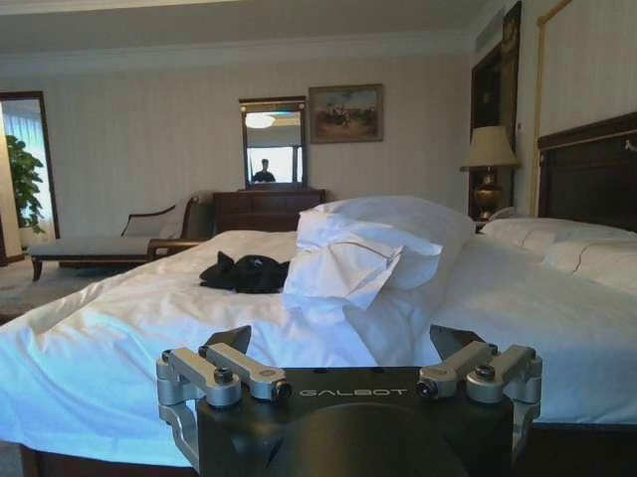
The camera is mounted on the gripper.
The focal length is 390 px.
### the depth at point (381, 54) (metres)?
Maybe 4.176 metres.

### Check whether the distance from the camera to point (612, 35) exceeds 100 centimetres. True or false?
true

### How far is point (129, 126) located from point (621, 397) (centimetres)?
About 491.7 centimetres apart.

